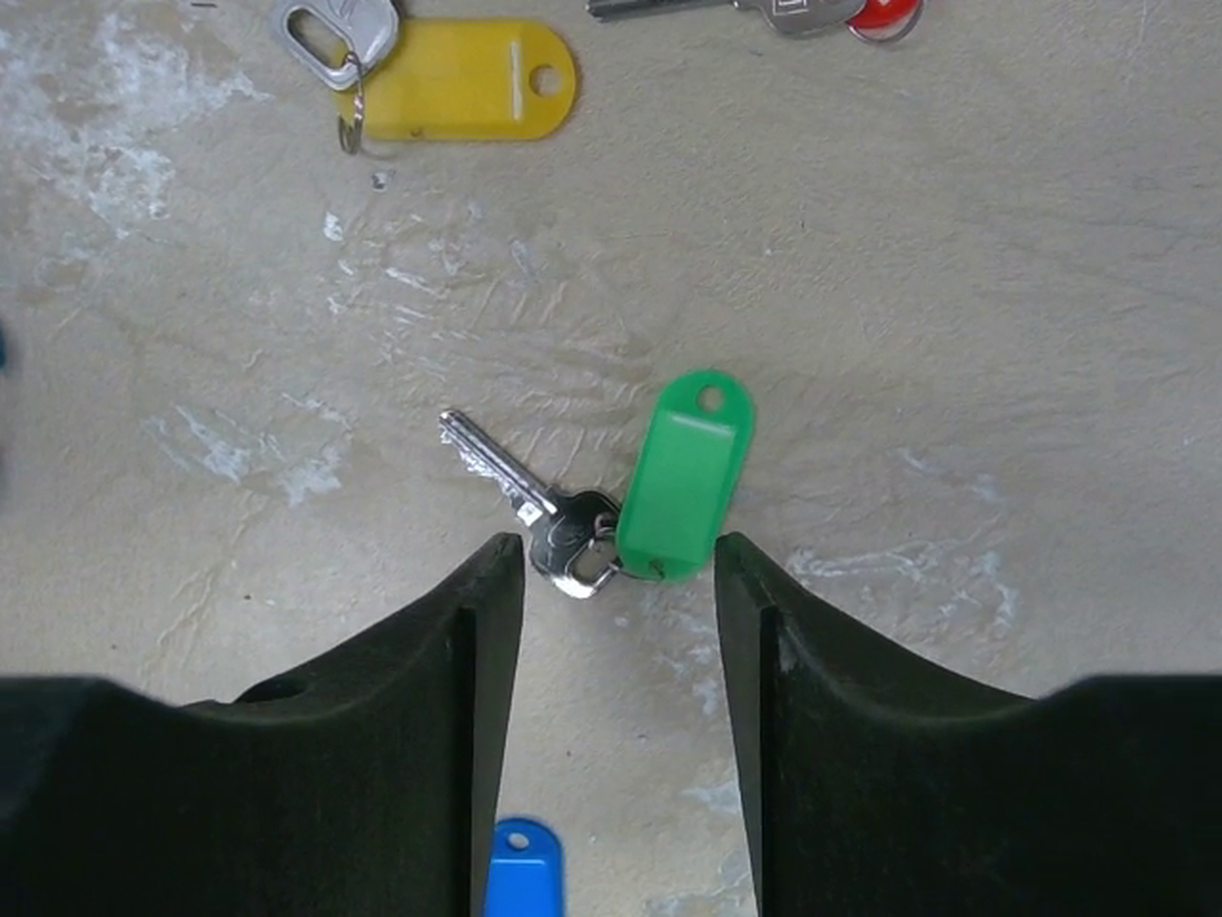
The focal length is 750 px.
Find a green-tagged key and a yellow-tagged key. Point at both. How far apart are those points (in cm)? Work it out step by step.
Green-tagged key: pixel (701, 425), depth ≈ 16.2 cm
Yellow-tagged key: pixel (461, 77), depth ≈ 14.6 cm
Difference across the image ≈ 8.3 cm
Depth difference = 16.2 - 14.6 = 1.6 cm
Straight-line distance = √(difference across the image² + depth difference²) = √(8.3² + 1.6²) = 8.5 cm
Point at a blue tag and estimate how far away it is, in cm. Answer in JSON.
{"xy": [527, 854], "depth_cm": 19.0}
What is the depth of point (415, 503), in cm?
17.0
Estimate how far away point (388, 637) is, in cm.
9.2
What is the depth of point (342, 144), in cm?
15.2
